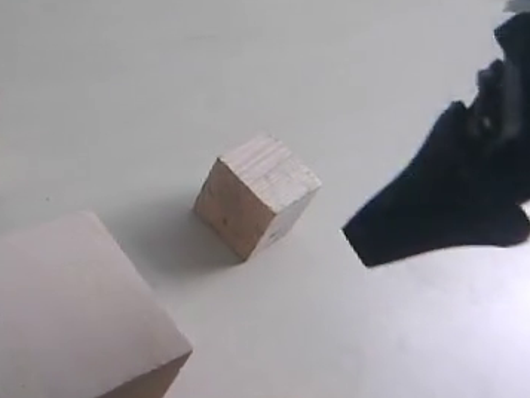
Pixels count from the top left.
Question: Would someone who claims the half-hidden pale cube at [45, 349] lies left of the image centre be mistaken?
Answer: No.

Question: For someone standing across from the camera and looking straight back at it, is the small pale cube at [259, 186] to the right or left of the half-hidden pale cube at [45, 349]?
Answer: Left.

